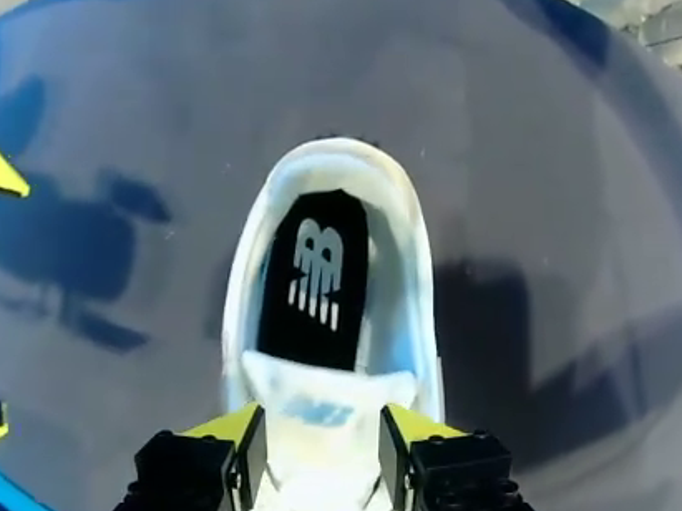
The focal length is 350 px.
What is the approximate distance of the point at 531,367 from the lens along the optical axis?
223 millimetres

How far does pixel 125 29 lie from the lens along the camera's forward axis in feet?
0.763

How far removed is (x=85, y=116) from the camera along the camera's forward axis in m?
0.229

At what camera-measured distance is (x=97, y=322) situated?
0.224 meters

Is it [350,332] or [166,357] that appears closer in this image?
[350,332]

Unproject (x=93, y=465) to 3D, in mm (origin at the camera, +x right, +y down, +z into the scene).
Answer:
(-225, 191, 219)

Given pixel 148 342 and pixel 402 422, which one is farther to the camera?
pixel 148 342

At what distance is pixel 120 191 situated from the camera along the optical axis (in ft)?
0.745

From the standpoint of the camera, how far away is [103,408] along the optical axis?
0.221 metres

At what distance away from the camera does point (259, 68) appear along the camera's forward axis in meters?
0.231

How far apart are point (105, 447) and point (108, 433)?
1.7cm

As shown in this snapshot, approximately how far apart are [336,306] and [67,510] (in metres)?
0.388

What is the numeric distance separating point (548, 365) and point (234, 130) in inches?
11.34

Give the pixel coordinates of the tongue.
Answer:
(317,402)

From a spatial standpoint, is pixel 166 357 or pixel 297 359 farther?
pixel 166 357

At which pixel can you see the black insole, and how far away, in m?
(314, 274), 0.181 m

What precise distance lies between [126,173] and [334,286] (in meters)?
0.183

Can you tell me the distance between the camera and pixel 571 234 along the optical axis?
0.227 m

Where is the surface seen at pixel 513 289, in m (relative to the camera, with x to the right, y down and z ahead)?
(0.122, 0.023, 0.225)
